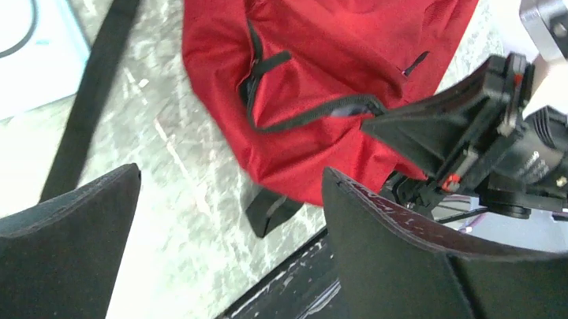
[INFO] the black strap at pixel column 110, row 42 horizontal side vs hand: left
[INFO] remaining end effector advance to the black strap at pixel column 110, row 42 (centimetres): 18.5
